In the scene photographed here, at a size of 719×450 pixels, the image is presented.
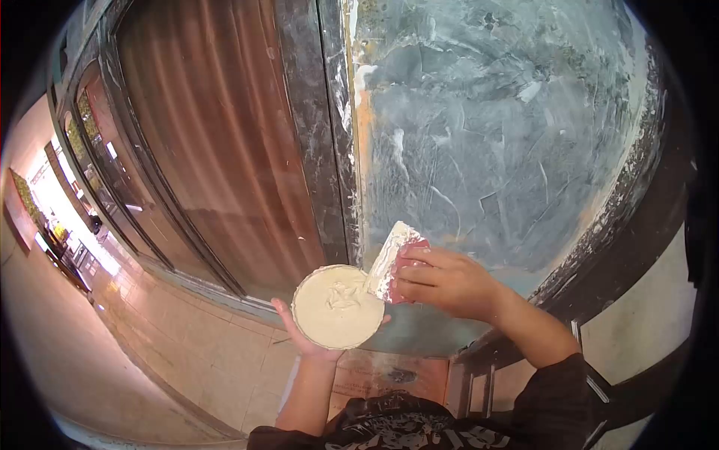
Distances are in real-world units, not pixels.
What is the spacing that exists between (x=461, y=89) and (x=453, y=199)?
0.21m

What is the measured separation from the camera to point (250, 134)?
0.68 metres

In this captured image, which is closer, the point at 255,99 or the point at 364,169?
the point at 364,169

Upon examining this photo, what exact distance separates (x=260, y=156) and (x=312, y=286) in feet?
1.92

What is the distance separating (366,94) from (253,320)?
1610mm

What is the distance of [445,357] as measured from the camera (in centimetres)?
119.2

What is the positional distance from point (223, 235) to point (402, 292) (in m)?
1.11

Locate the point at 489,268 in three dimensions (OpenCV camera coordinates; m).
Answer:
(0.360, 0.101, 0.514)

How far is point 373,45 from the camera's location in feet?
0.79

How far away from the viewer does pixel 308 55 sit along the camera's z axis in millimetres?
274

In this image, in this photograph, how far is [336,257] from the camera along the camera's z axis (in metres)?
0.65

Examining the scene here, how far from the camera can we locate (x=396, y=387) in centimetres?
116.8

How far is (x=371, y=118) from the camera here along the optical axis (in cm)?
33.2

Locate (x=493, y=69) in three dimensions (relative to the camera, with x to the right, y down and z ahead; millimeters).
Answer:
(199, -223, 216)

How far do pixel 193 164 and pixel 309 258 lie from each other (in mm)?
729

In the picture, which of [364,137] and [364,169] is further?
[364,169]

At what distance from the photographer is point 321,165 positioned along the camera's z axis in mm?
431

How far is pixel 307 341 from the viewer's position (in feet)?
1.09

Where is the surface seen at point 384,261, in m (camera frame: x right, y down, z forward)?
(0.052, 0.051, 0.355)

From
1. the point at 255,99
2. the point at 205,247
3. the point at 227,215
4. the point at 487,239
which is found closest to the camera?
the point at 487,239

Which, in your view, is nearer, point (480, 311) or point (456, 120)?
point (480, 311)

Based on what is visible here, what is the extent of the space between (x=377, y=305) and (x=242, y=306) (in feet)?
4.44

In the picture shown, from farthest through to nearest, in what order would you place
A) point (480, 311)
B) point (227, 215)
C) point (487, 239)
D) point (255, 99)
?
point (227, 215), point (255, 99), point (487, 239), point (480, 311)
